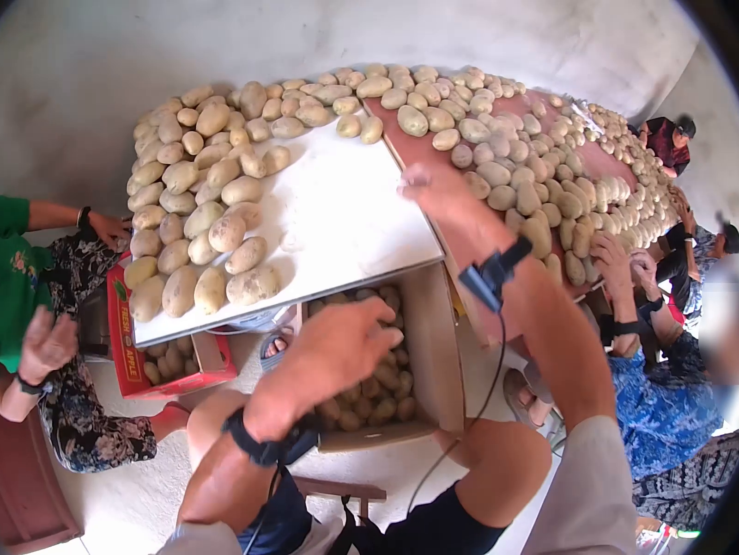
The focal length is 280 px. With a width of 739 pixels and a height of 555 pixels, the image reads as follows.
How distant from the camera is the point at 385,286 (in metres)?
0.789

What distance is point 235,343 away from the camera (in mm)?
745

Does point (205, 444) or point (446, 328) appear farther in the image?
point (446, 328)

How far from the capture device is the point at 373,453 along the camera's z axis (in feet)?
2.359

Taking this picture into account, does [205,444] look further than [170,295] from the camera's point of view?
No

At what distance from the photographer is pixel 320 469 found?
26.11 inches

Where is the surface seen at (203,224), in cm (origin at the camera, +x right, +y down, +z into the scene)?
(-28.5, -9.4, 42.4)

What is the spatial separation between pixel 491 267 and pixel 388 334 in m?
0.141

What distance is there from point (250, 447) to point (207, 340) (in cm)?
50.5

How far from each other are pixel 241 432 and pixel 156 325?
31.1 centimetres

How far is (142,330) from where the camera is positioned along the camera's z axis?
1.236ft

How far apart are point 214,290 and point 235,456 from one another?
26.9 centimetres

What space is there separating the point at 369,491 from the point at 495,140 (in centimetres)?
95.1

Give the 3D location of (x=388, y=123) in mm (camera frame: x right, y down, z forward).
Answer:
(51, -359, 595)

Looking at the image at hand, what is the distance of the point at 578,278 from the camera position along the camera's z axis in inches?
19.36

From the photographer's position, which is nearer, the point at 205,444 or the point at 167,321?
the point at 205,444

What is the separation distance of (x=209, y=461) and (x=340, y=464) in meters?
0.600

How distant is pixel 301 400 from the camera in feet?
0.706

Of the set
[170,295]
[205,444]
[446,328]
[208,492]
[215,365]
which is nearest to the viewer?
[208,492]

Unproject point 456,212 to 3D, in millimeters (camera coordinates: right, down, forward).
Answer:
(102, -75, 314)

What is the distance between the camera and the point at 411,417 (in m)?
0.684

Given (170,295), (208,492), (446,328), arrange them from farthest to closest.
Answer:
(446,328)
(170,295)
(208,492)

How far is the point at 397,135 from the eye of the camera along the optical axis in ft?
1.907
